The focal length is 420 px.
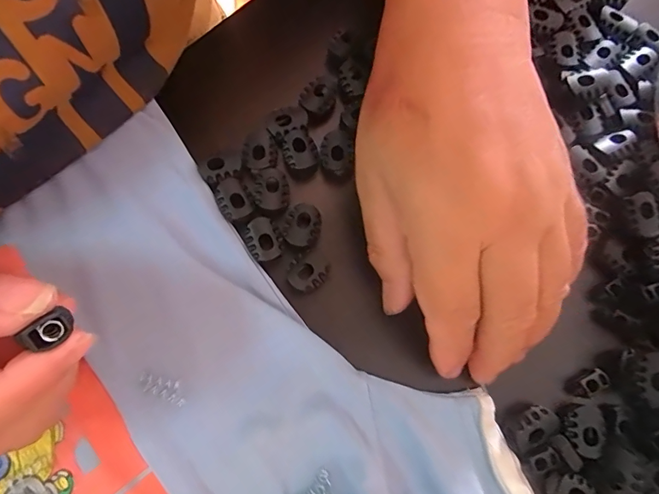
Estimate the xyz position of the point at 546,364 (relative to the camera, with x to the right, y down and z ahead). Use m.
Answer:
(0.107, 0.058, 0.211)

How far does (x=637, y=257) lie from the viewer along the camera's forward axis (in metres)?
0.201

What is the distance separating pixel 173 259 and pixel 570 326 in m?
0.198

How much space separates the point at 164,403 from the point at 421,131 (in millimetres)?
155

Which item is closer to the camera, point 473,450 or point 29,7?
point 29,7

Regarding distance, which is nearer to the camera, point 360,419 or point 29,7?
point 29,7

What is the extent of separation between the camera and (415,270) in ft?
0.524

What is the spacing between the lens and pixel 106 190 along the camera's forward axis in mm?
206

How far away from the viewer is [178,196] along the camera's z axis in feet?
0.677

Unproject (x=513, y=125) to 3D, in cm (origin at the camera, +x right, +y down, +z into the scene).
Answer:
(6.3, -4.1, 14.7)

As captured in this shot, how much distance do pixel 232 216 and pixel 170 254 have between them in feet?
0.113

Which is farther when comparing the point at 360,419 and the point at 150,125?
the point at 150,125

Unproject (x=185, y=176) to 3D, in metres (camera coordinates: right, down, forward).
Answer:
(-0.072, -0.035, 0.209)

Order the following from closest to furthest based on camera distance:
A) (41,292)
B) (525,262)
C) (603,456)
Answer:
(41,292) → (525,262) → (603,456)

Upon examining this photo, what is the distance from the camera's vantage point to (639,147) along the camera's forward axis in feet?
0.723

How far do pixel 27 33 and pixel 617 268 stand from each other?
0.268m

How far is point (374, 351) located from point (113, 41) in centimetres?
18.7

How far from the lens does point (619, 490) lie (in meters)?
0.174

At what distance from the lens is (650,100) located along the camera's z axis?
0.745 feet

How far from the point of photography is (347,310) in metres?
0.230

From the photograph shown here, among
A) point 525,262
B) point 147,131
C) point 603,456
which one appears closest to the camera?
point 525,262

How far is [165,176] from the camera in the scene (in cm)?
20.9

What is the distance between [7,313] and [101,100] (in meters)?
0.119
